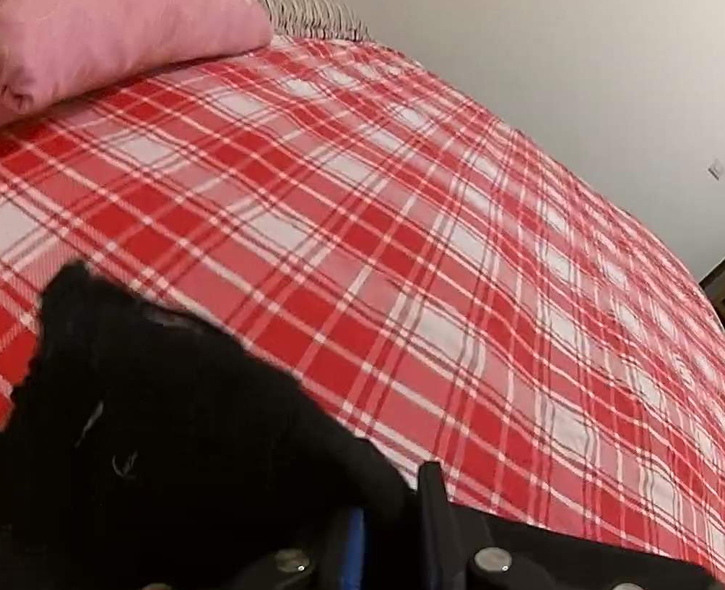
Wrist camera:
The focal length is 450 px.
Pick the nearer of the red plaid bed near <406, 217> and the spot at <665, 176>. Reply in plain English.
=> Measured from the camera, the closer of the red plaid bed near <406, 217> and the spot at <665, 176> is the red plaid bed near <406, 217>.
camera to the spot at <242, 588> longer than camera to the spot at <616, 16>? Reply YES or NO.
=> NO
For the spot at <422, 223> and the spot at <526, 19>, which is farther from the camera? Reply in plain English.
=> When the spot at <422, 223> and the spot at <526, 19> are compared by camera distance, the farther is the spot at <526, 19>.
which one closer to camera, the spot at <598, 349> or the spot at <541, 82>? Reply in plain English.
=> In the depth comparison of the spot at <598, 349> and the spot at <541, 82>, the closer one is the spot at <598, 349>.
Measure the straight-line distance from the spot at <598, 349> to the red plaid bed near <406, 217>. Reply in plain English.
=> The vector from the spot at <598, 349> to the red plaid bed near <406, 217> has a length of 12.1 in.
